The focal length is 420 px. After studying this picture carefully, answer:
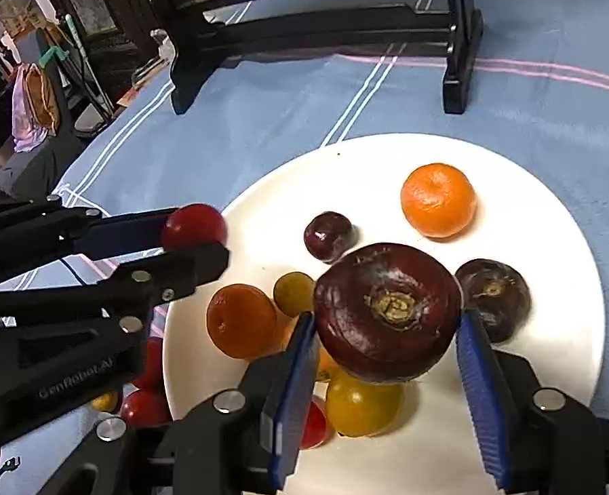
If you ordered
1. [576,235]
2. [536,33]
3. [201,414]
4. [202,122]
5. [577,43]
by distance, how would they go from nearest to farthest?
[201,414]
[576,235]
[577,43]
[536,33]
[202,122]

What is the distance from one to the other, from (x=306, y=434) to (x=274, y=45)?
0.403 m

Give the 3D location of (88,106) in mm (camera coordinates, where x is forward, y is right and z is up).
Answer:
(2054, -1268, 752)

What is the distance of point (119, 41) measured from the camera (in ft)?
4.602

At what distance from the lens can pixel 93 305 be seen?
121mm

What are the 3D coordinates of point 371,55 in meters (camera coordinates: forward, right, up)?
(0.403, 0.065, 0.201)

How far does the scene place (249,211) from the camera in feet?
0.976

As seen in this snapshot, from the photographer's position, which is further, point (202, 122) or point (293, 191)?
point (202, 122)

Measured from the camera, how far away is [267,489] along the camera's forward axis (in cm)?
7.1

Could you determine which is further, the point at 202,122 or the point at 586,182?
the point at 202,122

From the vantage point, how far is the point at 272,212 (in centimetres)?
29.9

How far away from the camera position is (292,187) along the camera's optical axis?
0.980ft

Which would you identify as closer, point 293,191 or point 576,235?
point 576,235

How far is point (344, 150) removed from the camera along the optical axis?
29.1cm

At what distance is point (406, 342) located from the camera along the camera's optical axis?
10.4cm

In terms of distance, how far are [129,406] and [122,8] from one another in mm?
1514

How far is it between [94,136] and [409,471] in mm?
2141

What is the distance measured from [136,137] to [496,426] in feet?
1.671

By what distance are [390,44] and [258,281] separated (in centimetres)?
29.5

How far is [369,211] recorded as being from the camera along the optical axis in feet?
0.918

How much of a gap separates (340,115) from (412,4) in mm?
208

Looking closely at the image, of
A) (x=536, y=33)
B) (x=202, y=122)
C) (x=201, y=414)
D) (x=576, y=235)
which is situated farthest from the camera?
(x=202, y=122)

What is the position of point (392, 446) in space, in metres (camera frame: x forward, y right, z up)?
(0.195, 0.041, -0.104)
